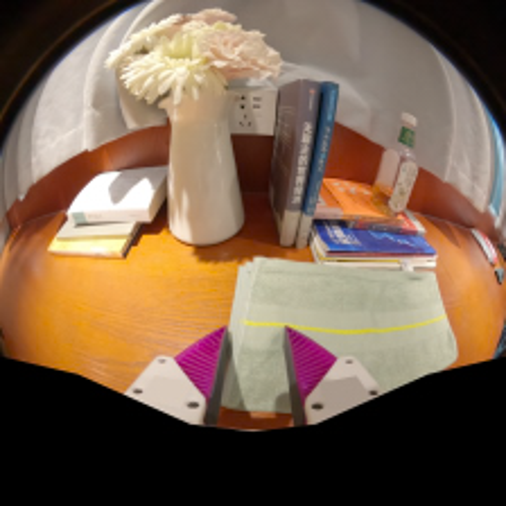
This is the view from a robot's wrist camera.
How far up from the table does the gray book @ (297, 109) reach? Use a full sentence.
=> The gray book @ (297, 109) rises 22.7 cm from the table.
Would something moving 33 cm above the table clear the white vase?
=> yes
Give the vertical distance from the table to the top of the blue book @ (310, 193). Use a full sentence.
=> The top of the blue book @ (310, 193) is 22.7 cm above the table.
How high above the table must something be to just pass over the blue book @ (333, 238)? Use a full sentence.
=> The top of the blue book @ (333, 238) is 2.6 cm above the table.
